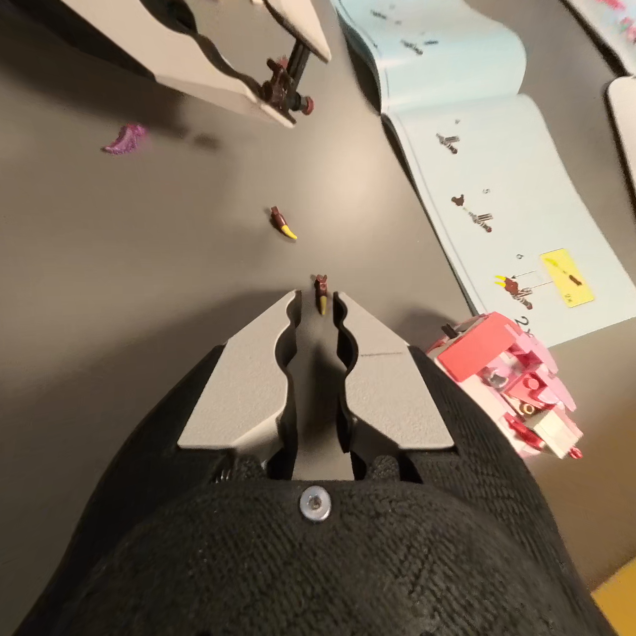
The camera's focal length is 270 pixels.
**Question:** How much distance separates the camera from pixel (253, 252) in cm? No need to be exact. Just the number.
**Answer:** 16

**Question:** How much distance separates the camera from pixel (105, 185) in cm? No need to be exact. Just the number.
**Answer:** 16

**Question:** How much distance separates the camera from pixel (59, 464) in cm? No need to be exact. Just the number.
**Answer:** 12

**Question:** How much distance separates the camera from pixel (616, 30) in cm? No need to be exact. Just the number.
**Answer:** 26

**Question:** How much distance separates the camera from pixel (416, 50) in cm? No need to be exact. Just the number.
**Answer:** 20

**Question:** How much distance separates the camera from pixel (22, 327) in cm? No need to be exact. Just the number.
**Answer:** 13

